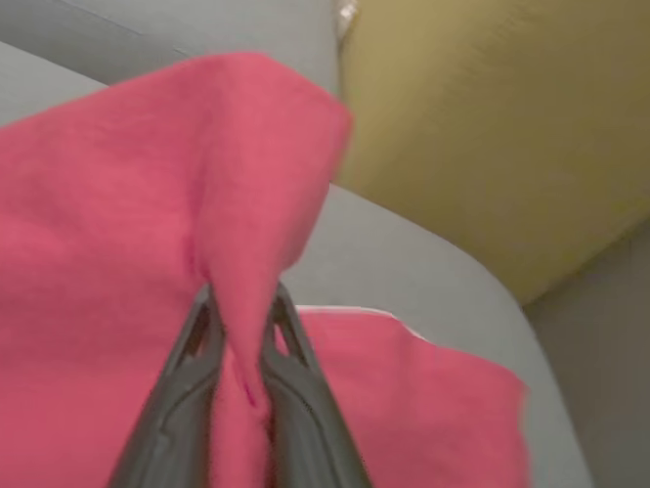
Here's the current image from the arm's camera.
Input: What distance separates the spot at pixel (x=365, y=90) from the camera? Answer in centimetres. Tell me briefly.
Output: 62.4 centimeters from the camera.
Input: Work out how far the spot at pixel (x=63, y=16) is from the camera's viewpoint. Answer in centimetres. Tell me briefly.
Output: Close to 46.2 centimeters.
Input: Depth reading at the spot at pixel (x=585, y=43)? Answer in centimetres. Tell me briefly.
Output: Roughly 44.2 centimeters.
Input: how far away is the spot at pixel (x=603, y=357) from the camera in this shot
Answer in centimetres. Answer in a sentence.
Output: I'd estimate 59.1 centimeters.
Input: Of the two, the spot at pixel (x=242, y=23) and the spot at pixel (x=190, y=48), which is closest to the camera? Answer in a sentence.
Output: It's the spot at pixel (x=190, y=48).
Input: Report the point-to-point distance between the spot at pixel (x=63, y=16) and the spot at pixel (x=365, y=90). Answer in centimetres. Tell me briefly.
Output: Looks like 35.8 centimeters.
